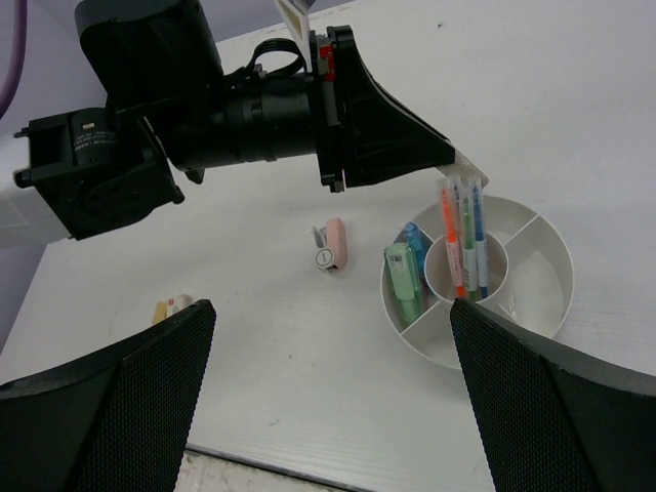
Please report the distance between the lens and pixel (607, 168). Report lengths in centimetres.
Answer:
It's 40.0 cm away.
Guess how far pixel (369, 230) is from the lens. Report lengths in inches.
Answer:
19.1 in.
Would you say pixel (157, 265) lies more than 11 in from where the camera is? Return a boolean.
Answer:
true
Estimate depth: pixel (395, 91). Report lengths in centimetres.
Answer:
It's 55.3 cm away.
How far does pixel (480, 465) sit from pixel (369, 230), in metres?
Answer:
Approximately 0.268 m.
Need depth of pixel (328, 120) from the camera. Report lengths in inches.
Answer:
10.1 in, roughly.
